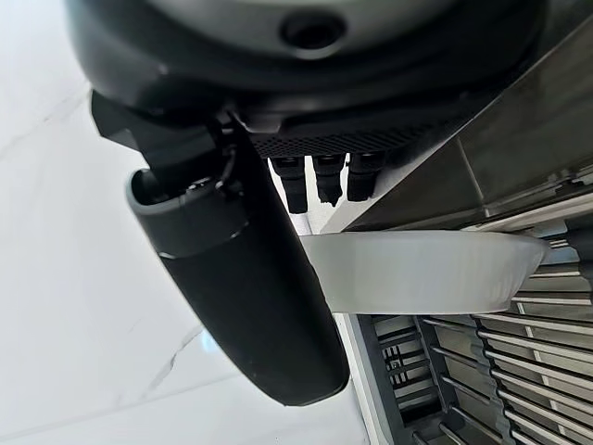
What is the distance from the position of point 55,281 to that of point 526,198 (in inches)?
25.50

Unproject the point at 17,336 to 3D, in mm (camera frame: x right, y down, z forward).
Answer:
(-478, 178, 472)

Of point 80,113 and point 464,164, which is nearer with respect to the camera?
point 464,164

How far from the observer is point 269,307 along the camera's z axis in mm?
70

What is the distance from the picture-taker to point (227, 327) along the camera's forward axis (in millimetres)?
71

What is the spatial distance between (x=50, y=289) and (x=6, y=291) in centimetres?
7.9

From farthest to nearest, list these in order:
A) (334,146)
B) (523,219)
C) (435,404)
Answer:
(435,404) → (523,219) → (334,146)

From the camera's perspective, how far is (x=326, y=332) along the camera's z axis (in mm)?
82

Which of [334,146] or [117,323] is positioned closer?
[334,146]

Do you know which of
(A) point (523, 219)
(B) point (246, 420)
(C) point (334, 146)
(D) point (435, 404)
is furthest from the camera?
(B) point (246, 420)

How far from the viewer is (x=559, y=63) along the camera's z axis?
0.260 feet

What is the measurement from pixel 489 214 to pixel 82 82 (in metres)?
0.71

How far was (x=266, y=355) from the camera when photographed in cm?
7.7

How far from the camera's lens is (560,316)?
16.7 centimetres

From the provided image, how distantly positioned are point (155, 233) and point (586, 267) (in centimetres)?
19.7

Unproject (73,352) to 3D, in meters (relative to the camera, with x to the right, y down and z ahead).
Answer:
(-0.377, 0.205, 0.473)

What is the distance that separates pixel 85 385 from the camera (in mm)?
466

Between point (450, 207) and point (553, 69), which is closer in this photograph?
point (553, 69)

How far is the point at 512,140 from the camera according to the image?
112 mm

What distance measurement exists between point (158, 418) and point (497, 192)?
571 mm

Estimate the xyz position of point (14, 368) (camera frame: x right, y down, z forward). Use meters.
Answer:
(-0.475, 0.230, 0.462)

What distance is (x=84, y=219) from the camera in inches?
19.77

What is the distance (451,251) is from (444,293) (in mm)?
20
